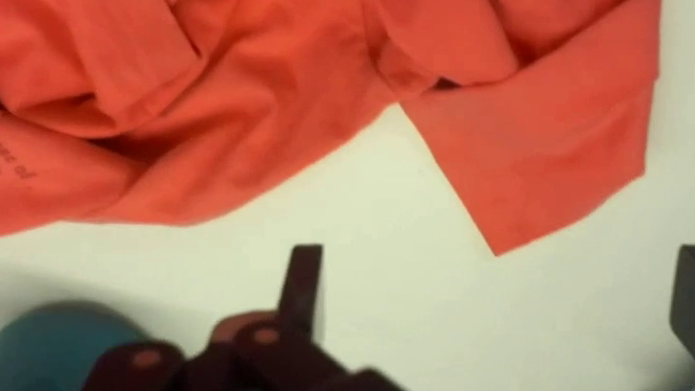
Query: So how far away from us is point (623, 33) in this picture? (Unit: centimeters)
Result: That's 24.8 centimeters.
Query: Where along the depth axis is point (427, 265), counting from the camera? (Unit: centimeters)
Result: 35.9 centimeters.
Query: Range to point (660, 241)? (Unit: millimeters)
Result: That's 344 millimeters.
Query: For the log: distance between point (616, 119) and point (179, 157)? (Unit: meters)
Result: I'd say 0.181 meters.
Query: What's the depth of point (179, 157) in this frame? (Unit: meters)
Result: About 0.302 meters.
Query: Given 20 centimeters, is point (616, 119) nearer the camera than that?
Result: No
